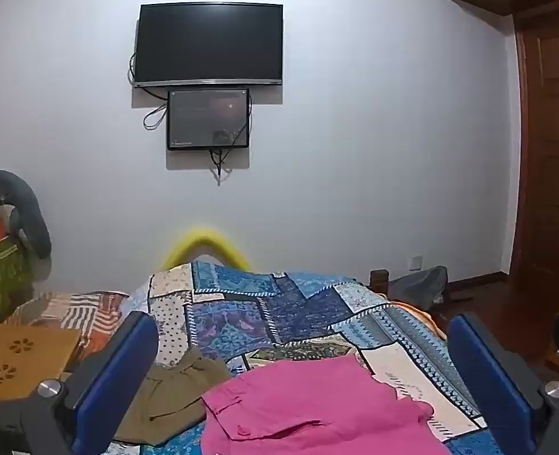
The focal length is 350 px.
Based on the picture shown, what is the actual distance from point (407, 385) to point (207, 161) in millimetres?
1426

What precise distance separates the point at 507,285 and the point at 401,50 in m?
1.887

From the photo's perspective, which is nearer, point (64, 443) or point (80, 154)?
point (64, 443)

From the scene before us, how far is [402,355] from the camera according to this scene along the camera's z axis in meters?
0.666

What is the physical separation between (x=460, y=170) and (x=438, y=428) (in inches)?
78.00

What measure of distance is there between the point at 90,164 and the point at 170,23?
0.810 meters

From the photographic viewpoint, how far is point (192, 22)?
1474 mm

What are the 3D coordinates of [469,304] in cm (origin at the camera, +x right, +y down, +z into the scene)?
(125.0, 52.3, 202.0)

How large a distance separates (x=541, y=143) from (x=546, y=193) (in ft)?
1.140

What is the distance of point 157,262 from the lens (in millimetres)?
1750

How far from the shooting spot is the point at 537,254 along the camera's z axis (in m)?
1.933

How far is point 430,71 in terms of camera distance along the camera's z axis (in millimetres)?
1852

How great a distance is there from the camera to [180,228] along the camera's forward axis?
5.725 ft

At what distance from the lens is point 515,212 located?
7.020 ft

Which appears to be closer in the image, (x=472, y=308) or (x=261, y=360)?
(x=261, y=360)

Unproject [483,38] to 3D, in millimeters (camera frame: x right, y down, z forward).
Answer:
(1430, -1335, 1884)

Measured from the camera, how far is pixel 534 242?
1961 millimetres

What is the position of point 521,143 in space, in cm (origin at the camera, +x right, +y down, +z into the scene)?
(174.5, -59.7, 201.3)

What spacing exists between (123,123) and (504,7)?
2.597 m

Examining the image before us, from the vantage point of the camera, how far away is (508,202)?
219.5cm

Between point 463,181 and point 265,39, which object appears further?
point 463,181

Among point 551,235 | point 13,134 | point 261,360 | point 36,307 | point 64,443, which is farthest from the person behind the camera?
point 551,235

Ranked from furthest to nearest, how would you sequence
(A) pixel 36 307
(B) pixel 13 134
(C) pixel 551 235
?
(C) pixel 551 235 → (B) pixel 13 134 → (A) pixel 36 307
